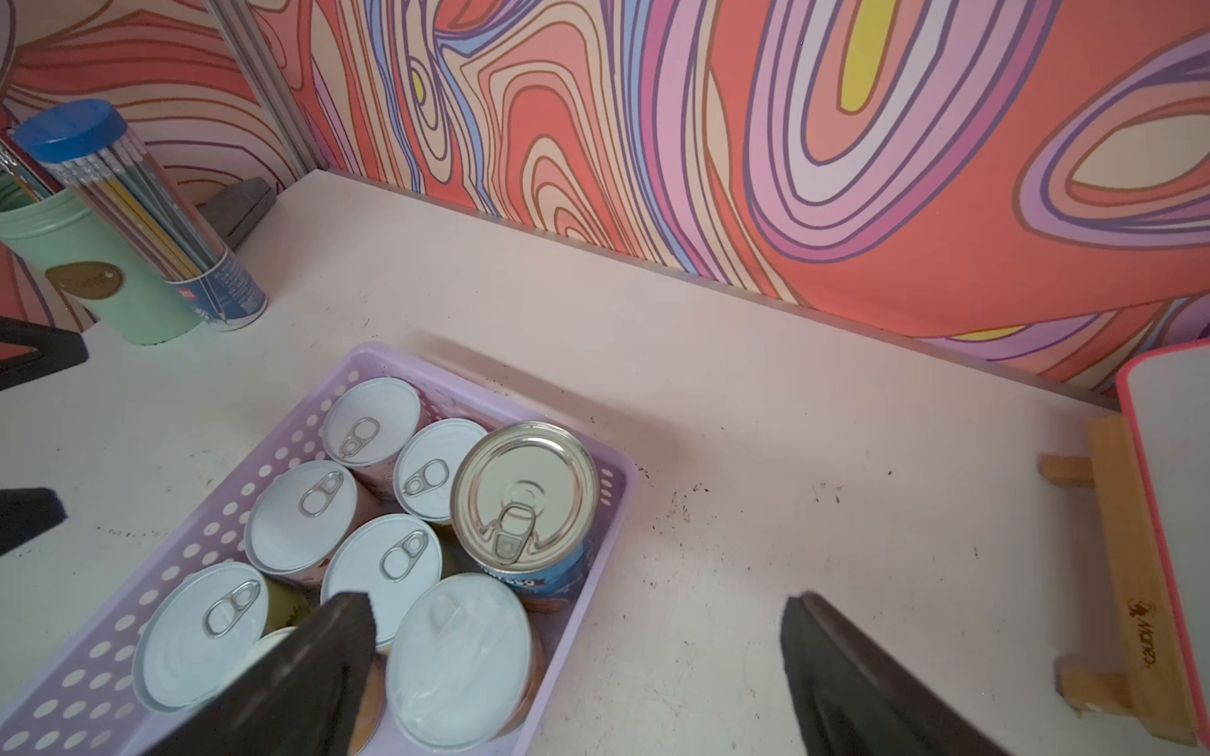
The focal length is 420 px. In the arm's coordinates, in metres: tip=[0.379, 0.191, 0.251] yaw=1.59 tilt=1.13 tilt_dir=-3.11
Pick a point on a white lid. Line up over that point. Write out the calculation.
White lid: pixel (464, 647)
Going straight down, the gripper lands at: (590, 697)
Error right in the picture ≈ -0.067 m
Error up in the picture ≈ 0.015 m
Picture right, in the arm's axes = (cos(yaw), sin(yaw)) = (cos(1.59), sin(1.59)) = (-0.019, 1.000)
Picture up, in the arm's axes = (-sin(yaw), cos(yaw)) = (-1.000, -0.019)
Move = error right * picture right + error up * picture up = -0.067 * (-0.019, 1.000) + 0.015 * (-1.000, -0.019) = (-0.014, -0.067) m
Goal = tip + move = (0.379, 0.191) + (-0.014, -0.067) = (0.365, 0.124) m
Distance to move = sqrt((-0.014)^2 + (-0.067)^2) = 0.068 m
Already lined up (within 0.02 m)? 0.068 >= 0.02, so no
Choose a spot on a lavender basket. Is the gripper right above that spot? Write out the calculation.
Lavender basket: pixel (86, 688)
Going straight down, the gripper lands at: (590, 697)
Error right in the picture ≈ -0.293 m
Error up in the picture ≈ -0.002 m
Picture right, in the arm's axes = (cos(yaw), sin(yaw)) = (cos(1.59), sin(1.59)) = (-0.019, 1.000)
Picture up, in the arm's axes = (-sin(yaw), cos(yaw)) = (-1.000, -0.019)
Move = error right * picture right + error up * picture up = -0.293 * (-0.019, 1.000) + (-0.002) * (-1.000, -0.019) = (0.008, -0.293) m
Goal = tip + move = (0.379, 0.191) + (0.008, -0.293) = (0.387, -0.102) m
Distance to move = sqrt(0.008^2 + (-0.293)^2) = 0.293 m
Lined up (within 0.02 m)? 0.293 >= 0.02, so no
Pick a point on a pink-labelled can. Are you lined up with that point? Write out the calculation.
Pink-labelled can: pixel (372, 421)
Going straight down, the gripper lands at: (590, 697)
Error right in the picture ≈ -0.174 m
Error up in the picture ≈ 0.163 m
Picture right, in the arm's axes = (cos(yaw), sin(yaw)) = (cos(1.59), sin(1.59)) = (-0.019, 1.000)
Picture up, in the arm's axes = (-sin(yaw), cos(yaw)) = (-1.000, -0.019)
Move = error right * picture right + error up * picture up = -0.174 * (-0.019, 1.000) + 0.163 * (-1.000, -0.019) = (-0.160, -0.177) m
Goal = tip + move = (0.379, 0.191) + (-0.160, -0.177) = (0.219, 0.014) m
Distance to move = sqrt((-0.160)^2 + (-0.177)^2) = 0.239 m
Lined up (within 0.02 m)? 0.239 >= 0.02, so no
